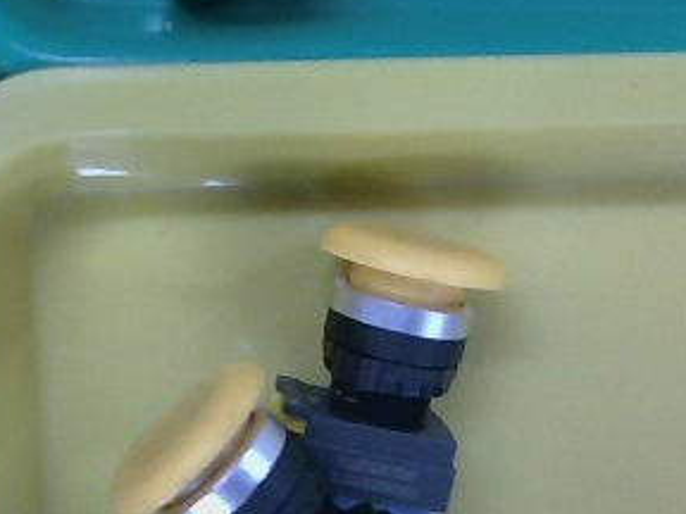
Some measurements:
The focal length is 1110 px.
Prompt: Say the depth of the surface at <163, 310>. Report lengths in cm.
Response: Roughly 24.5 cm.

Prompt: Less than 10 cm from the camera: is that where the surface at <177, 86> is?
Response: No.

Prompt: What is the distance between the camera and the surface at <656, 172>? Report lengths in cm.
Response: Roughly 25.4 cm.

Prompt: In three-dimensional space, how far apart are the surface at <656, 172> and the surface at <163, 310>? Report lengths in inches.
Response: Roughly 4.4 in.

